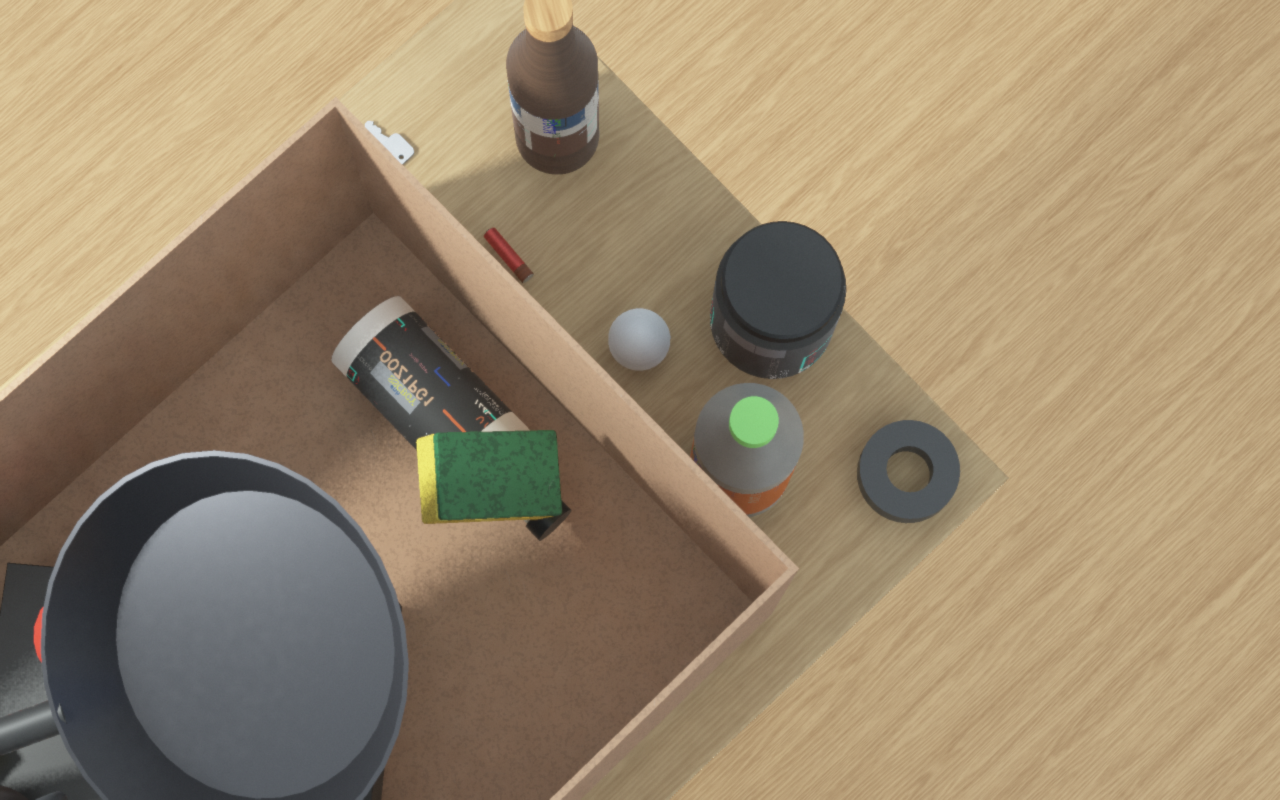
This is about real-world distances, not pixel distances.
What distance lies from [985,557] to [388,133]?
1083 mm

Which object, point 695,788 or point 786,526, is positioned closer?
point 786,526

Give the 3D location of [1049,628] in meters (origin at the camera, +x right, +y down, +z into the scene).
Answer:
(0.448, 0.250, 2.396)

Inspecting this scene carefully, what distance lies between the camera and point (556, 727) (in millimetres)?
1468

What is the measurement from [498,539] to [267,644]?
0.743 ft

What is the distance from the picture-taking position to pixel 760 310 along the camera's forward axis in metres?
1.42

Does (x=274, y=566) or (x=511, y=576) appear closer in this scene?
(x=274, y=566)

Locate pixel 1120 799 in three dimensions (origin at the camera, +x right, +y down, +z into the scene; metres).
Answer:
(0.517, 0.430, 2.357)

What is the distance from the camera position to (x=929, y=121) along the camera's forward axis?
252.0 centimetres

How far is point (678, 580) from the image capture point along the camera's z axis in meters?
1.49

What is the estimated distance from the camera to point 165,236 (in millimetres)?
2479

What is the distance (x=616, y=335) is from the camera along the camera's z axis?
1.49 meters

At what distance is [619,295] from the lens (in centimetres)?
153.5

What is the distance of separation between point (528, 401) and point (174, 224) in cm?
108.5

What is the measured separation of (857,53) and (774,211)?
0.706 ft

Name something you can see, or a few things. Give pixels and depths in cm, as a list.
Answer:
- bottle (553, 89): 140.4 cm

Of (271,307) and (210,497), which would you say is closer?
(210,497)

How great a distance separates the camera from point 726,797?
7.719 feet
